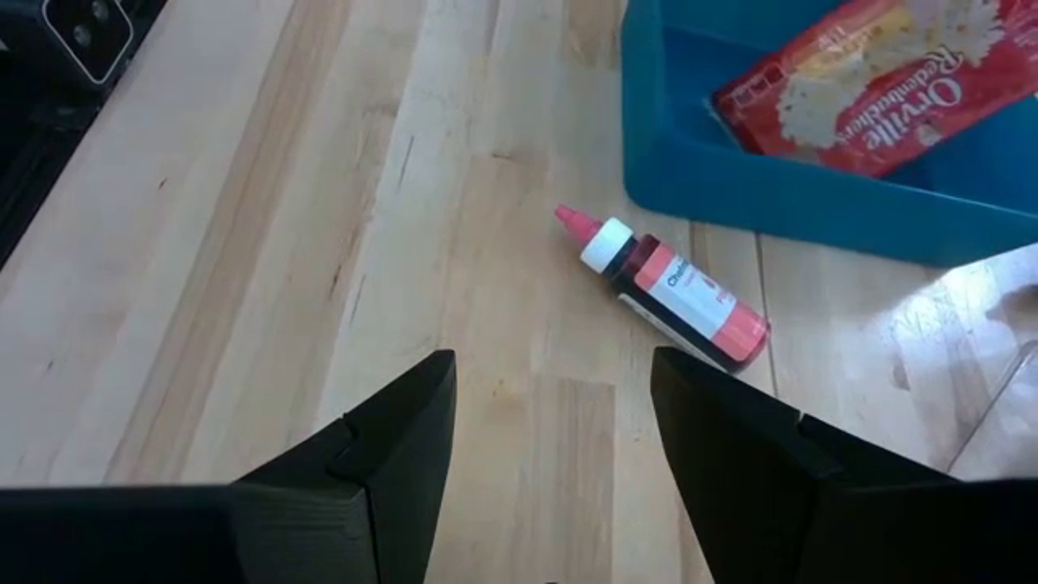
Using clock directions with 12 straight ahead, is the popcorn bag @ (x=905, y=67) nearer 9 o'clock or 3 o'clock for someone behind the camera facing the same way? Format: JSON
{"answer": "3 o'clock"}
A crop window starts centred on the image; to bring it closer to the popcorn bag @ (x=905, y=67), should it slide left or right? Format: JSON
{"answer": "right"}
